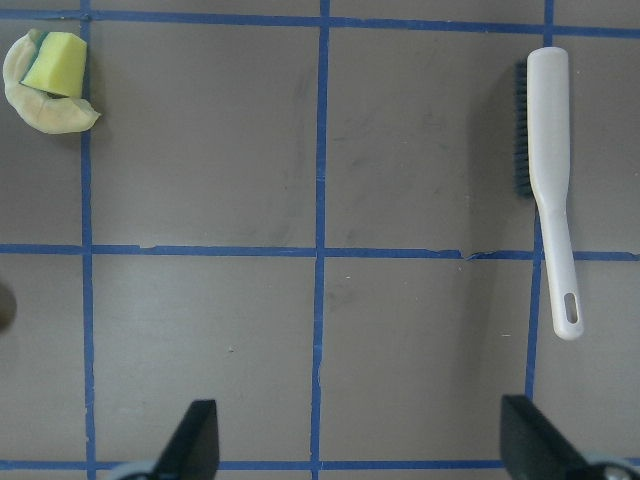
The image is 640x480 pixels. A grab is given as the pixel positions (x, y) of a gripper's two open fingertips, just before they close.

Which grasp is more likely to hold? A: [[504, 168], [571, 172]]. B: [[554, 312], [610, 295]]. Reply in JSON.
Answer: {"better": "A", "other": "finger_hits_object"}

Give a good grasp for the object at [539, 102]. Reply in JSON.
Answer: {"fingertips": [[502, 183], [574, 195]]}

